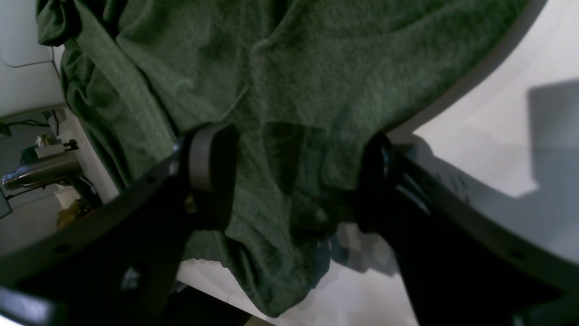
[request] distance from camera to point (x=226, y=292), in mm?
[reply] 255 mm
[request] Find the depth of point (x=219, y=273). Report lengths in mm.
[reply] 250 mm
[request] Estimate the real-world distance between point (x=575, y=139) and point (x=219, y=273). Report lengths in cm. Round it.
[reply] 26 cm
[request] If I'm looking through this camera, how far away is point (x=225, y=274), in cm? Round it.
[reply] 24 cm
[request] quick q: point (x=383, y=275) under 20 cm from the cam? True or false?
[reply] True
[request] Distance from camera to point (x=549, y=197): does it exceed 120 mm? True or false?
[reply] False
